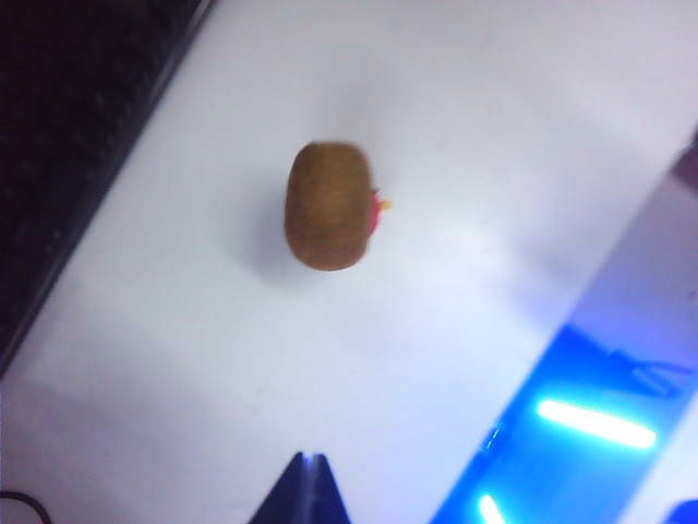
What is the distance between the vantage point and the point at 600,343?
36.4 cm

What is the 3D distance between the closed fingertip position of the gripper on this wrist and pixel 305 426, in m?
0.269

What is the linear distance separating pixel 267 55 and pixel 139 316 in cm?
20.8

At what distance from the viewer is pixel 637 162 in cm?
37.1

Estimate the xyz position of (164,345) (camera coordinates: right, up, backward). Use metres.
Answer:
(-0.136, -0.058, -0.349)

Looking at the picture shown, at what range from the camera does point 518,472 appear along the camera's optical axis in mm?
357

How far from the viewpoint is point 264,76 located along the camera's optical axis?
359 millimetres

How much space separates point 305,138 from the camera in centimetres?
35.9

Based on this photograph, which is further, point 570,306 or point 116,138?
point 570,306

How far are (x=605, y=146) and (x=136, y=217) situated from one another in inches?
13.60

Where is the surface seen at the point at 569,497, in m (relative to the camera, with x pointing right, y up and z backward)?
(0.152, -0.168, -0.357)

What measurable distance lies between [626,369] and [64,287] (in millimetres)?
405

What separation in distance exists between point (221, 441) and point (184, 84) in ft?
0.834

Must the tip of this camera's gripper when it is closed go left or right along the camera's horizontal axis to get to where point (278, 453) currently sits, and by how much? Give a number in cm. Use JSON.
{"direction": "left", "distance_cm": 4.7}

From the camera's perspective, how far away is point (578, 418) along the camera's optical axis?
360 mm

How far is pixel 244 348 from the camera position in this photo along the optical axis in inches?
13.84

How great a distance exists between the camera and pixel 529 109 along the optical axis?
368 millimetres

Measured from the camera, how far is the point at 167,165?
35.4 cm

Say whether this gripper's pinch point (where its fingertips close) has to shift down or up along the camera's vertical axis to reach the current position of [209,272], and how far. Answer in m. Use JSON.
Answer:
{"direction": "up", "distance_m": 0.031}

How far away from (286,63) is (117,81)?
0.114m

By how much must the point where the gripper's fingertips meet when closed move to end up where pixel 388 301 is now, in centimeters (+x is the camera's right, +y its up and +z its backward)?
(3.1, 1.0, -26.3)

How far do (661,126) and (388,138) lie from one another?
8.08 inches

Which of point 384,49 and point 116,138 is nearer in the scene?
point 116,138

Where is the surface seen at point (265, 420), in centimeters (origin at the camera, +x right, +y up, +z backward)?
(-6.5, -11.1, -35.0)
